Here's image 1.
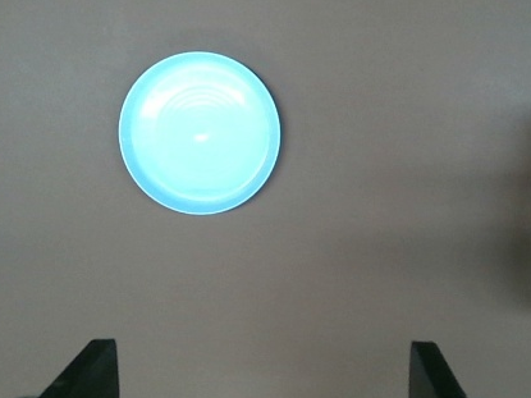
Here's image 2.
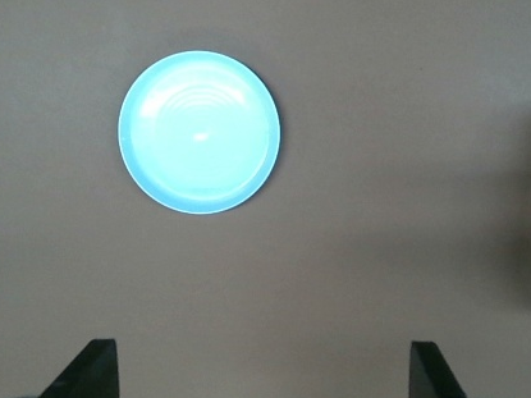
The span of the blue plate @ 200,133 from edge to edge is one hundred eighty-seven millimetres.
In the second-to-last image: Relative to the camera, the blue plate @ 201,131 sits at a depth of five hundred seventy-five millimetres.
